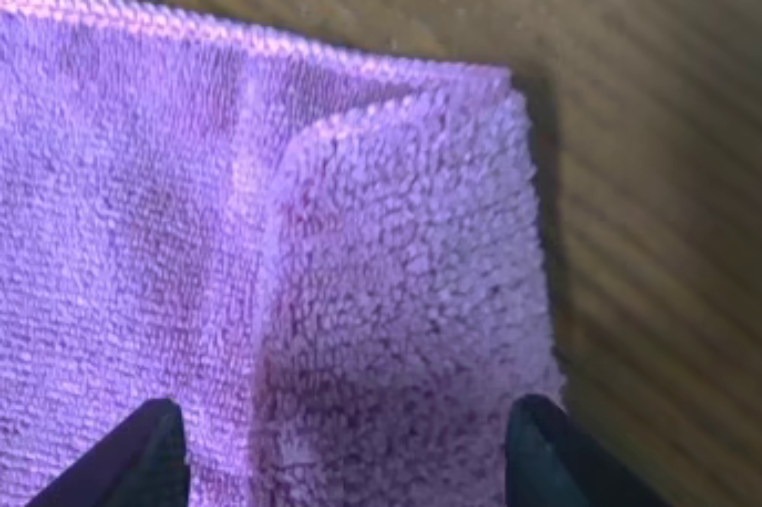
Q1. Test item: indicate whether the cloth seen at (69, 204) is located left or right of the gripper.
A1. left

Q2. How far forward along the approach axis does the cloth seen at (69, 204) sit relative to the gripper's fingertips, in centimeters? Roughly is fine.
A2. 5

